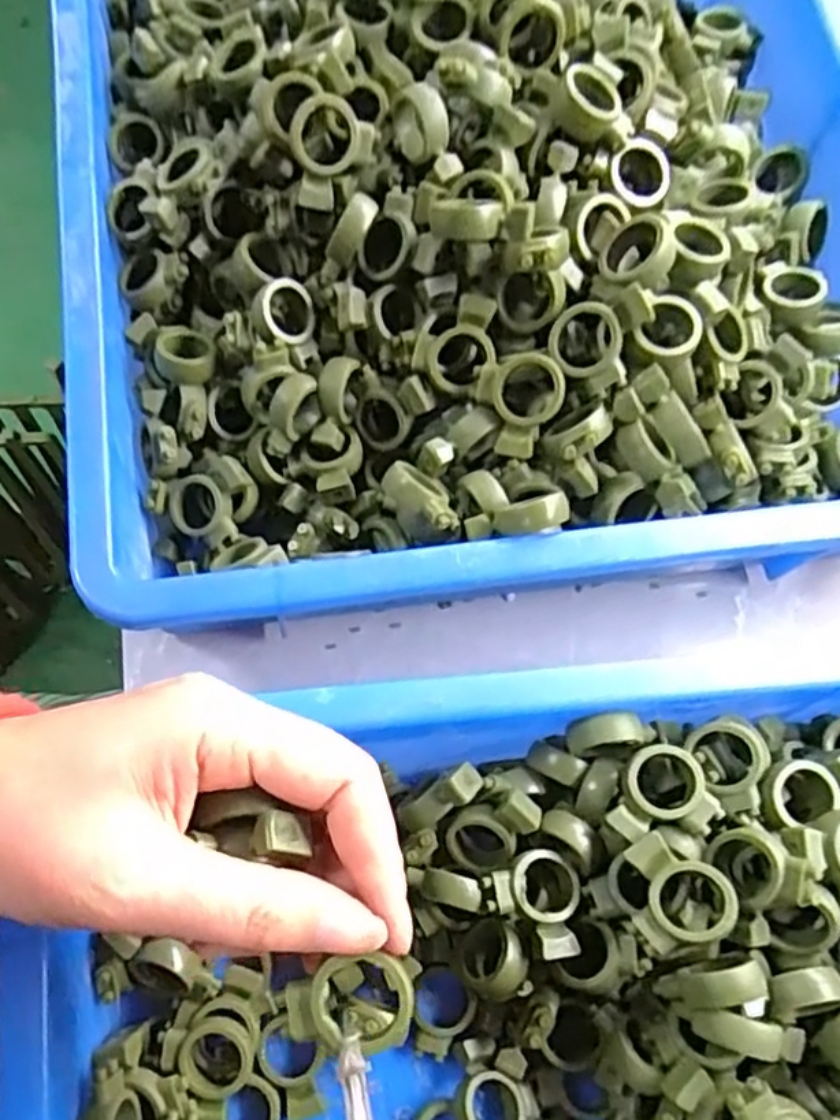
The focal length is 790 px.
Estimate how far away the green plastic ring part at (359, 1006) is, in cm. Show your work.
Edges: (286, 1004), (415, 1004)
Actual size ~ 3.3 cm
Size in the image = 415 - 286 = 129 px
Distance from the camera = focal length * actual size / size in the image = 790 * 3.3 / 129 = 20.2 cm
